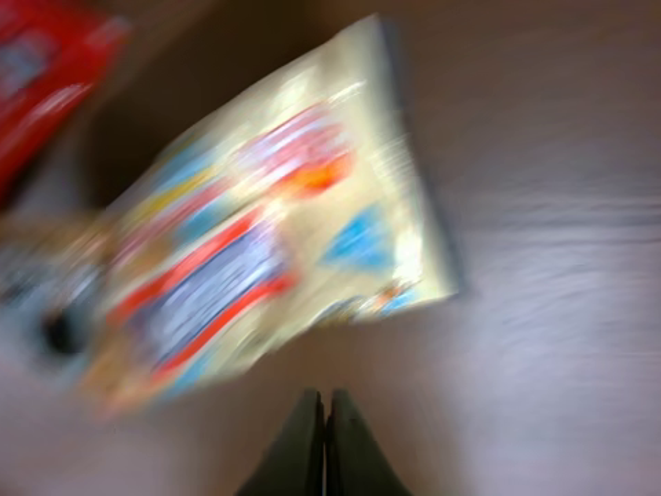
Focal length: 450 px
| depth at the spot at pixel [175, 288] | 7.1in |
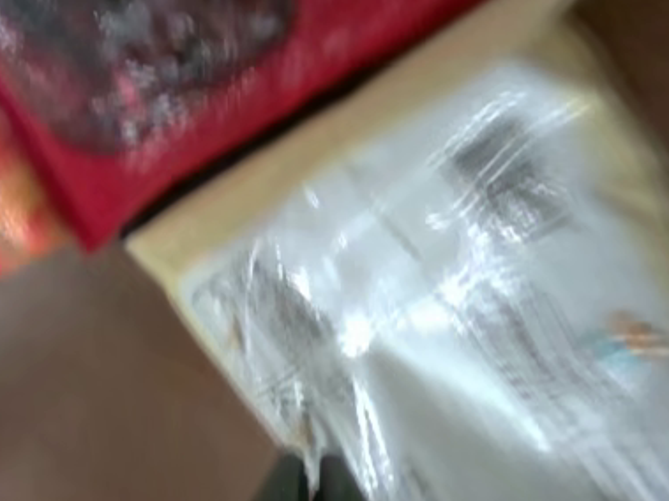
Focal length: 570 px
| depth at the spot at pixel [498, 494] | 6.8in |
